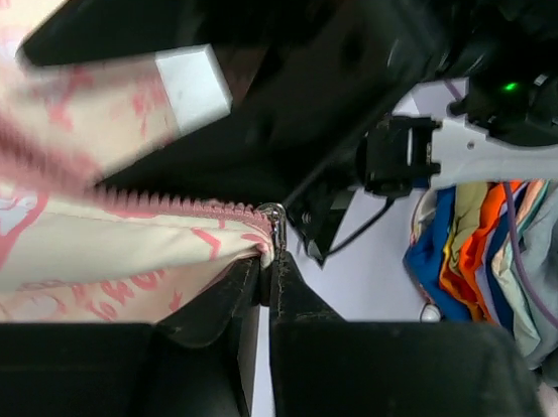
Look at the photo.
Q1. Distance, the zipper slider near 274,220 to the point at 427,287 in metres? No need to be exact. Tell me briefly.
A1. Around 0.65 m, point to point.

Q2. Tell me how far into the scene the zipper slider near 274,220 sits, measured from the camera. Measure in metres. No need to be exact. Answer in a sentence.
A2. It's roughly 0.15 m from the lens.

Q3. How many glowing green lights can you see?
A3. One

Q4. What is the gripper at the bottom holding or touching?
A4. The end of a zipper on a pale, pink-patterned fabric item

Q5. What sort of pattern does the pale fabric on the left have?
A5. It has pink-red printed drawings and lettering on a cream background.

